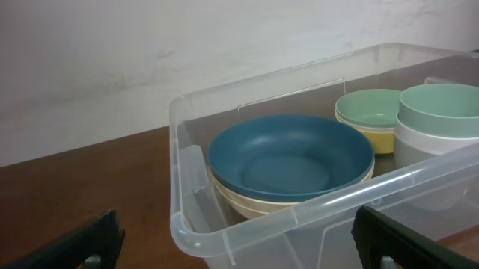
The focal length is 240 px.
The yellow bowl at (379, 137) lies to the gripper's right.
Moving straight along its axis, the tool tip reaches the level of the mint green bowl at (438, 105) after 175 mm.
Measured sideways from the fingers, the position of the mint green bowl at (438, 105) is 212 mm to the right.
The fingertips lie closer to one of the white bowl at (436, 145) and the blue bowl at (285, 158): the white bowl.
Counting only the direction the gripper points, the yellow bowl at (379, 137) is ahead of the jaw tips by 228 mm.
